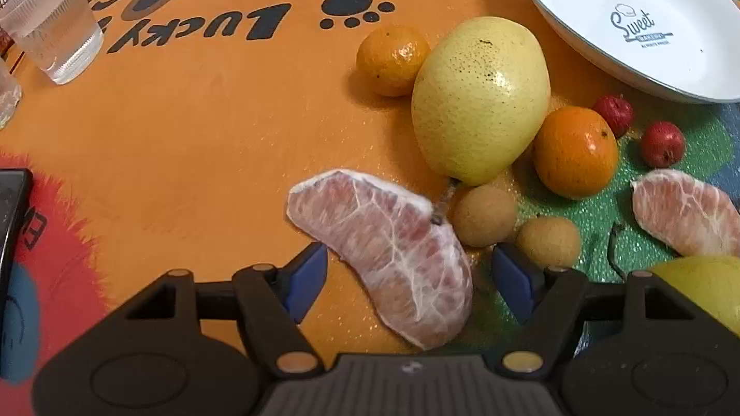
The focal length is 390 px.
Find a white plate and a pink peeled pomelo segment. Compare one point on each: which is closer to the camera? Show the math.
White plate: pixel (634, 8), depth ≈ 25.2 cm
Pink peeled pomelo segment: pixel (409, 262), depth ≈ 14.7 cm
Comparison: 14.7 < 25.2
Answer: pink peeled pomelo segment
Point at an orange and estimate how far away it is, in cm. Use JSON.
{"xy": [576, 148], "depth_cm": 15.5}
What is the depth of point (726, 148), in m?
0.191
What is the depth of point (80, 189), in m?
0.186
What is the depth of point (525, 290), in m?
0.112
